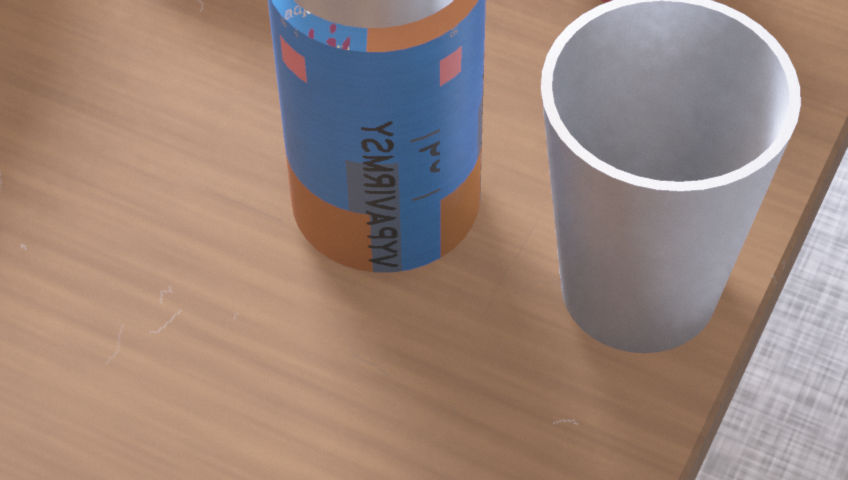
Input: Measure the straight-line distance from the cup @ [660, 125] to the spot at [49, 146]. (in millimeters)
Output: 211 mm
Input: What's the range from the camera to the cup @ [660, 125]? (in millimeters)
Output: 560 mm
Input: the depth at the spot at [643, 326]? (in millimeters)
Output: 554 mm
Input: Find the depth of the spot at [829, 23]. (in millimeters)
Output: 650 mm
